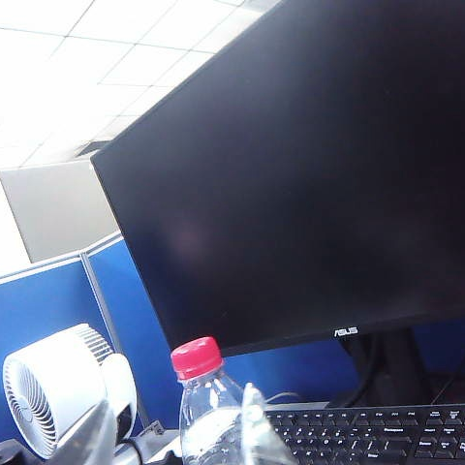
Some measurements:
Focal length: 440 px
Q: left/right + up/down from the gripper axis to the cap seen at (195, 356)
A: Go 0.008 m to the left and 0.119 m down.
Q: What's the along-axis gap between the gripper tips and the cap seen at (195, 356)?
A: 0.122 m from the fingertips.
